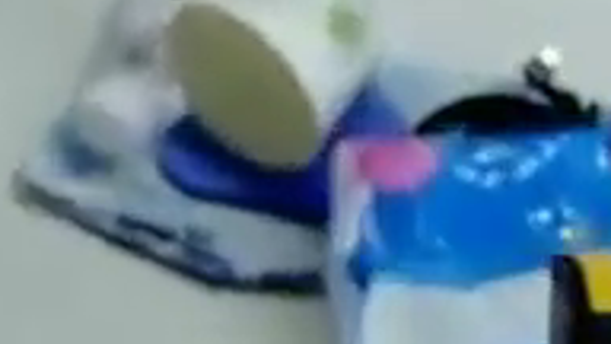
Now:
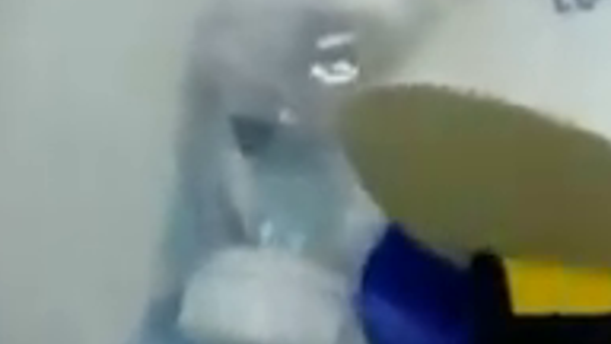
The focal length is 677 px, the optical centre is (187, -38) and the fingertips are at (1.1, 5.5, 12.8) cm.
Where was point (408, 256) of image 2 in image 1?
[194, 127]
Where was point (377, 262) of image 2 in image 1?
[177, 127]
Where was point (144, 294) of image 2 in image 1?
[46, 131]
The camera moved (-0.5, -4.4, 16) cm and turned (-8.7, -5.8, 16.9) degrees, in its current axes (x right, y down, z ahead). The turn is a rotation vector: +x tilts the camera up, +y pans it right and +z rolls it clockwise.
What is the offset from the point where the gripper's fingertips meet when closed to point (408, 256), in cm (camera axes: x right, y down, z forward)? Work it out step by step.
Match in image 1: (194, 127)
Lens distortion: too large to triangulate
Depth by eye ≈ 13.4 cm
Right of the camera ≈ 4.9 cm
Down from the camera ≈ 6.5 cm
Offset = (right, down, depth) − fingertips = (4.9, 6.5, 13.4) − (1.1, 5.5, 12.8) = (3.8, 1.0, 0.6) cm
Is that point where the fingertips would close? maybe
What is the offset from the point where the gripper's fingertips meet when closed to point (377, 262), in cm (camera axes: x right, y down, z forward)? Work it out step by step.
Match in image 1: (177, 127)
Lens distortion: too large to triangulate
Depth by eye ≈ 13.8 cm
Right of the camera ≈ 4.3 cm
Down from the camera ≈ 6.8 cm
Offset = (right, down, depth) − fingertips = (4.3, 6.8, 13.8) − (1.1, 5.5, 12.8) = (3.2, 1.3, 1.0) cm
Is that point where the fingertips would close? maybe
